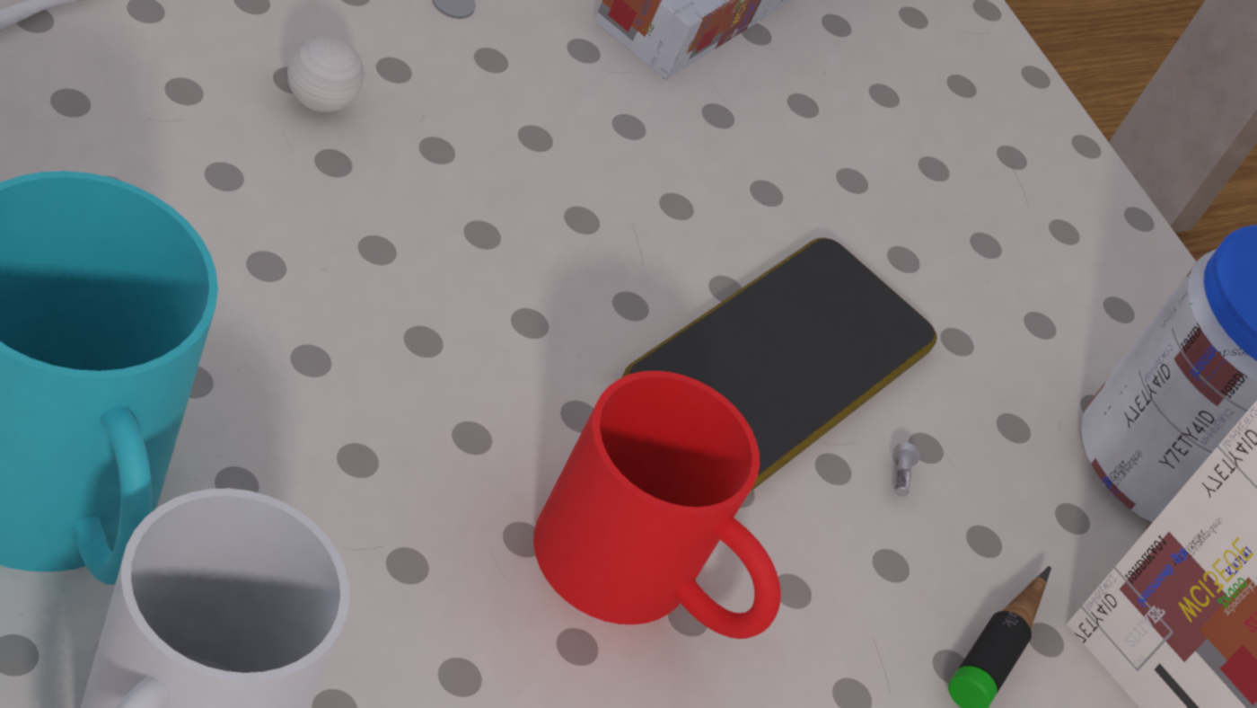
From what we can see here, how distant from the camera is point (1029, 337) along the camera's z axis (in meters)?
1.060

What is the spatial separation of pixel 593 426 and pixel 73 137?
0.273 metres

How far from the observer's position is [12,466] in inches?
30.00

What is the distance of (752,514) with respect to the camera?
3.067ft

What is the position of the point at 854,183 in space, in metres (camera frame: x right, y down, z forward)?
(0.109, -0.082, 1.090)

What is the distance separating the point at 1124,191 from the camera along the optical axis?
115.5 centimetres

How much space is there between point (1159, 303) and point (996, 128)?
12.5 centimetres

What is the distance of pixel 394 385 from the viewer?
0.916 m

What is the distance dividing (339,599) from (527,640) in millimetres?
152

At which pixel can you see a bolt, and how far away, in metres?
[904, 463], 0.970 metres

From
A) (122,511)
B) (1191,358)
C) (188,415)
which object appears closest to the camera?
(122,511)

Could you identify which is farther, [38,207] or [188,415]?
[188,415]

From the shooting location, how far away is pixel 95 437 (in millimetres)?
753

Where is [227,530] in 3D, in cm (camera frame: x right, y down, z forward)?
(-13.2, 5.8, 74.5)

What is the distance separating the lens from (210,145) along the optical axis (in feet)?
3.175

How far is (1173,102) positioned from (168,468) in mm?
1597

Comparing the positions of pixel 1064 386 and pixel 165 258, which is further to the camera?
pixel 1064 386

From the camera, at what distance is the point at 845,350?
1.002m
